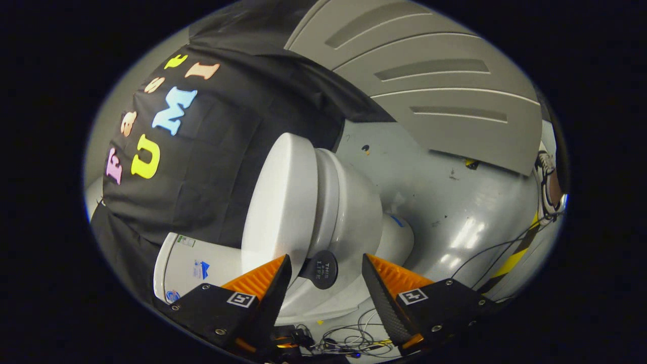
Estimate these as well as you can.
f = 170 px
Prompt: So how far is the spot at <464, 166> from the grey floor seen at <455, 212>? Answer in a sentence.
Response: The spot at <464, 166> and the grey floor seen at <455, 212> sit about 157 millimeters from each other.

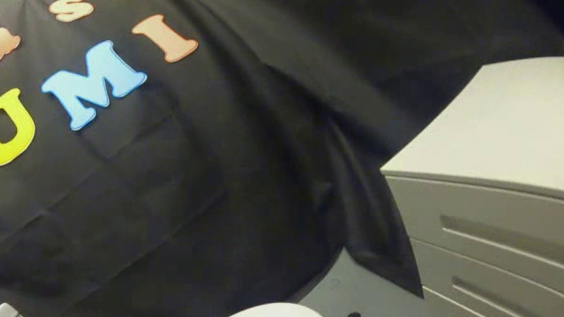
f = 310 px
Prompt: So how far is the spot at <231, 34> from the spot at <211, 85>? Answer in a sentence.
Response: The spot at <231, 34> and the spot at <211, 85> sit about 273 millimeters from each other.

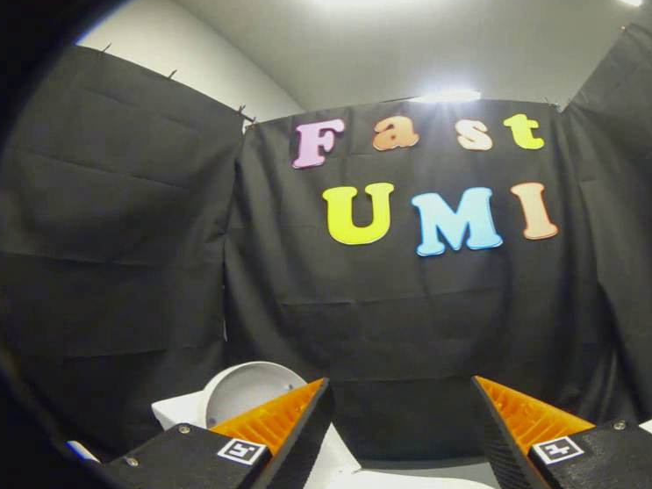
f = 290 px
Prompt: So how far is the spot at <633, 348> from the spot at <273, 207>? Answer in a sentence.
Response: The spot at <633, 348> and the spot at <273, 207> sit about 1623 millimeters from each other.

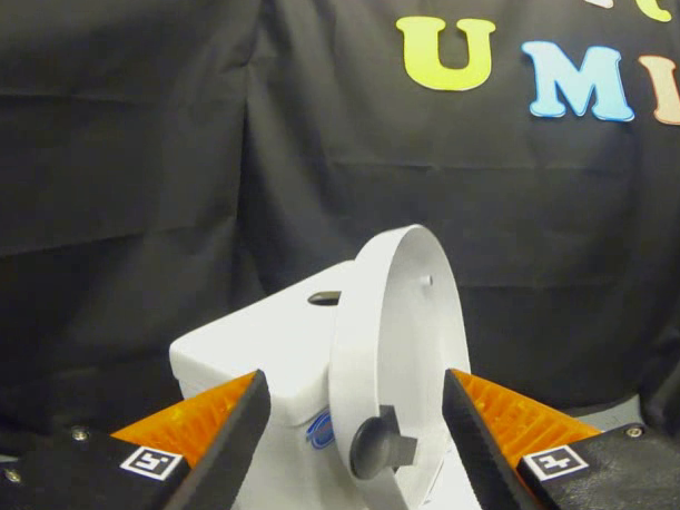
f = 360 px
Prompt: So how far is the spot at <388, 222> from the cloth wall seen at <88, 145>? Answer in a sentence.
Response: The spot at <388, 222> and the cloth wall seen at <88, 145> sit about 821 millimeters from each other.

